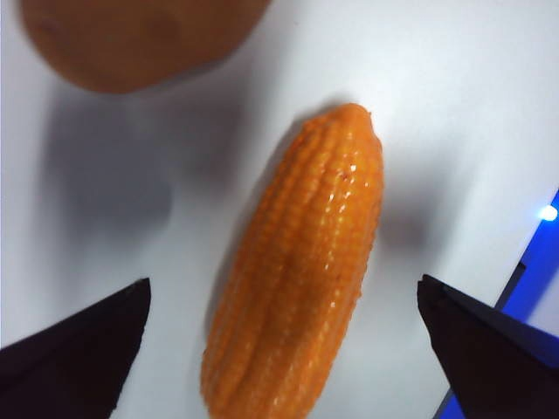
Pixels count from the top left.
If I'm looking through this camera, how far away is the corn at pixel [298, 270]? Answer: 14.3 centimetres.
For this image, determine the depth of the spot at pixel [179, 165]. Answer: 18.1 centimetres.
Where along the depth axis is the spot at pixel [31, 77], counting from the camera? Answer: 17.6 centimetres.
